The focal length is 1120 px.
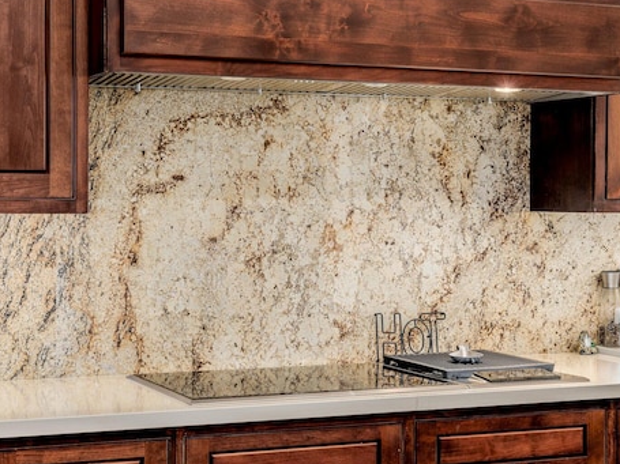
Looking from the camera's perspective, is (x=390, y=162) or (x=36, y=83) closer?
(x=36, y=83)

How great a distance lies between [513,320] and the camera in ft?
12.2

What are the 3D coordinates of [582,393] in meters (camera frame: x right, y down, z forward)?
(0.74, 0.44, 3.05)

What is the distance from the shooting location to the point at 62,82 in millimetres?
2791

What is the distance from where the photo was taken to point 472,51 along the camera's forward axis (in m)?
3.12

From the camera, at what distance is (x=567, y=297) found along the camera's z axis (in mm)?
3798

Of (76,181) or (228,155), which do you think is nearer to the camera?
(76,181)

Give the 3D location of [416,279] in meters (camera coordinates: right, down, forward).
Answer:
(0.34, 0.15, 3.58)

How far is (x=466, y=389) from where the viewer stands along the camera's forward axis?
9.68 feet

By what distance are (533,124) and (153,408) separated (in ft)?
5.68

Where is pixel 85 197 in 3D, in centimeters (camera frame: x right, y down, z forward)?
(-56, -9, 281)

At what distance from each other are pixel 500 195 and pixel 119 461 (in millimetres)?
1658

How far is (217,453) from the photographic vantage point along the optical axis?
2.69 metres

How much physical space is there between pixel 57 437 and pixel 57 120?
783 millimetres

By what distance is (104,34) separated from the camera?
9.06ft

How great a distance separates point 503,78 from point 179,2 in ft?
3.14

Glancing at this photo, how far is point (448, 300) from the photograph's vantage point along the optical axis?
11.9 feet

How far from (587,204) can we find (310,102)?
0.90 meters

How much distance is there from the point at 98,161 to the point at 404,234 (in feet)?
3.26

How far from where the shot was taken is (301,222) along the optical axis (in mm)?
3426
